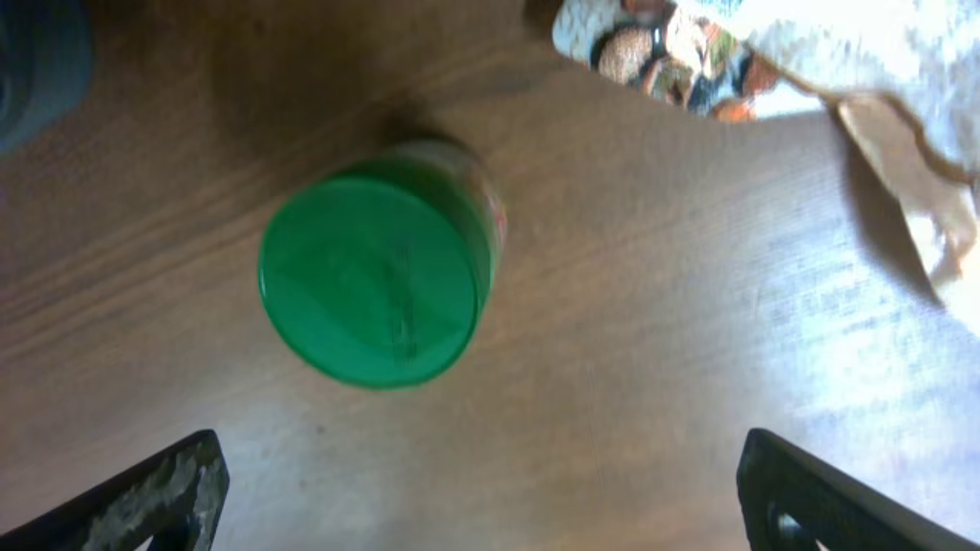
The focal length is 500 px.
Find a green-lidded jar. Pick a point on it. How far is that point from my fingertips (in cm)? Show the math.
Where the fingertips would meet: pixel (484, 456), depth ≈ 9.5 cm
Green-lidded jar: pixel (383, 244), depth ≈ 13.4 cm
Ahead = object depth - fingertip depth = 13.4 - 9.5 = 3.9 cm
Right of the fingertips ≈ -2.7 cm
Down from the fingertips ≈ -4.3 cm
Distance = sqrt(ahead^2 + right^2 + down^2) = sqrt(3.9^2 + (-2.7)^2 + (-4.3)^2) = 6.4 cm
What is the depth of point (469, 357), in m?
0.242
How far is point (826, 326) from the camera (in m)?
0.213
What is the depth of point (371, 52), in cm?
19.5
